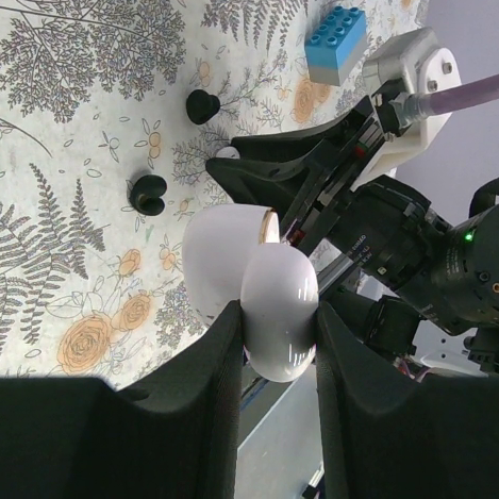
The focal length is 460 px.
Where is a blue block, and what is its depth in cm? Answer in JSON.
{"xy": [338, 35], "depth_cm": 40.3}
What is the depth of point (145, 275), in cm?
31.5
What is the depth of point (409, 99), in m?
0.204
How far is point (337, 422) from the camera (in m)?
0.083
